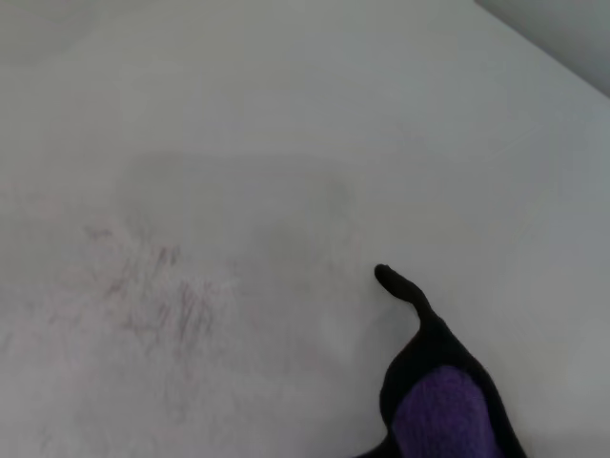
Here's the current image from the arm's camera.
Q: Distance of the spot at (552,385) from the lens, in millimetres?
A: That's 258 millimetres.
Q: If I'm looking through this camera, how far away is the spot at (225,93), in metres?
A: The depth is 0.281 metres.
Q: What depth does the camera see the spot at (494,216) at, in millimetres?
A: That's 284 millimetres.
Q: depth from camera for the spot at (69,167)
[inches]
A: Approximately 10.0 inches.
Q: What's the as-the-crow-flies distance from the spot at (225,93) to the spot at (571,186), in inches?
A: About 7.1 inches, straight-line.
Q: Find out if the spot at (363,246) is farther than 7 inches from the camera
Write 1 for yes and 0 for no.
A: 1
